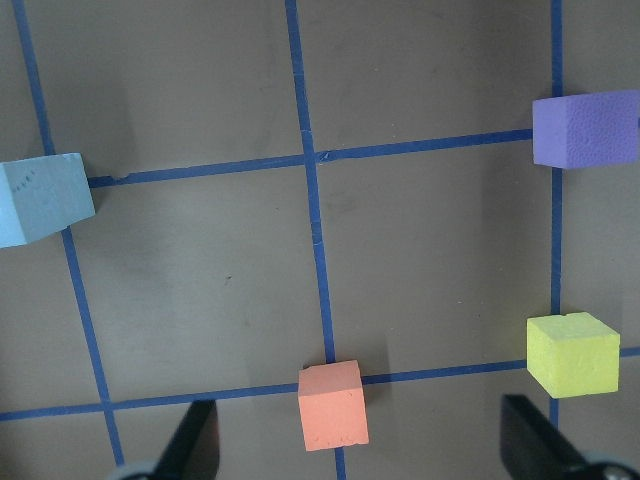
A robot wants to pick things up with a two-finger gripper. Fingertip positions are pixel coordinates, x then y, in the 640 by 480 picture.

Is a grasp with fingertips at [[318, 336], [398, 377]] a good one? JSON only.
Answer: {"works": false, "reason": "slips"}

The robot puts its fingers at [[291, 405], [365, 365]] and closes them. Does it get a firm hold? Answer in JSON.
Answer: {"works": true}

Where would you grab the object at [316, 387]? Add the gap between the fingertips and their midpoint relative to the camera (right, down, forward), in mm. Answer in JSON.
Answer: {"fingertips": [[292, 407], [373, 397]], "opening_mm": 83, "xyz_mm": [11, 163, 466]}

